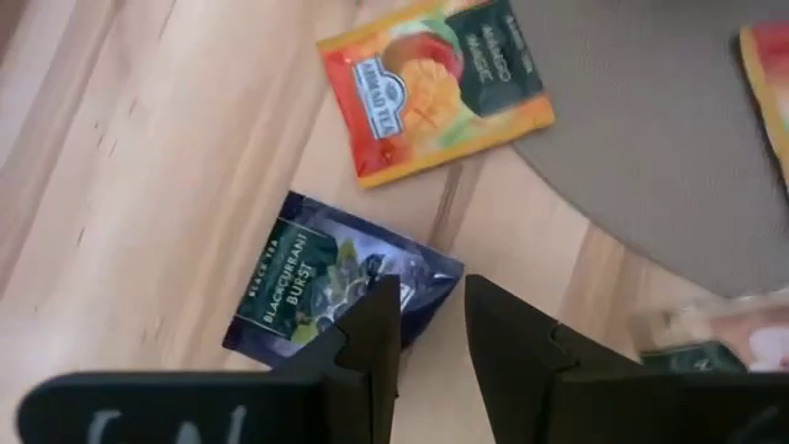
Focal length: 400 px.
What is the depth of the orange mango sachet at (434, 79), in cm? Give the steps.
True size ~ 7.5 cm
Endpoints: (340, 111), (527, 48)
Size in the image = sqrt((527 - 340)**2 + (111 - 48)**2) = 197 px
Depth = focal length * true size / size in the image = 400 * 7.5 / 197 = 15.2 cm
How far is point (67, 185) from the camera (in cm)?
17.9
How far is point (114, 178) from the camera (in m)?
0.176
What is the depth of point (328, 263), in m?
0.151
